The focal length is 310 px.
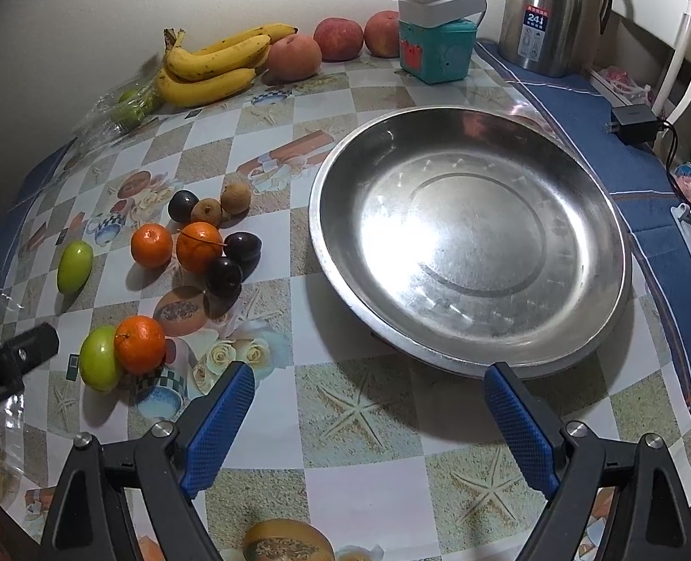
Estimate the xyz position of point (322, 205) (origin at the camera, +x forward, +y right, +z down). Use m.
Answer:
(0.197, -0.015, -0.048)

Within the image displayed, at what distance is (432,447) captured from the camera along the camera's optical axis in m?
0.149

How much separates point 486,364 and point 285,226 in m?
0.170

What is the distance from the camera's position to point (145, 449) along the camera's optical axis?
6.0 centimetres

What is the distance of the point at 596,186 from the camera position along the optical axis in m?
0.183

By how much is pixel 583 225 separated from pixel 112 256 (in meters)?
0.426

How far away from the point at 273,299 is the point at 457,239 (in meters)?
0.135

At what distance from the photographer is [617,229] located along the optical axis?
0.163 metres

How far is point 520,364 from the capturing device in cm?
13.7

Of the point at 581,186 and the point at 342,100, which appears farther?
the point at 342,100

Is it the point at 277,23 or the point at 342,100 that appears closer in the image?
the point at 342,100

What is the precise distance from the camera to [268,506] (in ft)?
0.455

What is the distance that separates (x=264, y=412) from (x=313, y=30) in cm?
52.7

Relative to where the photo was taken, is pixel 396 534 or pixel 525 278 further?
pixel 525 278

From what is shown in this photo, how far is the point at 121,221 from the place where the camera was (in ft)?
0.870

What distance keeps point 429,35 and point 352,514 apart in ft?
1.406

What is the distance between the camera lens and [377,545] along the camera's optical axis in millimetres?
123

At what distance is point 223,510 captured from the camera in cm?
13.8

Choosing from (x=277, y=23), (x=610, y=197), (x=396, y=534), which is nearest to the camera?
(x=396, y=534)

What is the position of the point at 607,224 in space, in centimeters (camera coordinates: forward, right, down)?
(17.2, 19.9, -4.3)

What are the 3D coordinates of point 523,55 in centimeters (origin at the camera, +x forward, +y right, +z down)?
(33.5, 27.4, -36.1)

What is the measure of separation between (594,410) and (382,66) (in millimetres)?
450

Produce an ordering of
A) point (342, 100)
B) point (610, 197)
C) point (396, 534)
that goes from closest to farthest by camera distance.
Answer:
point (396, 534)
point (610, 197)
point (342, 100)
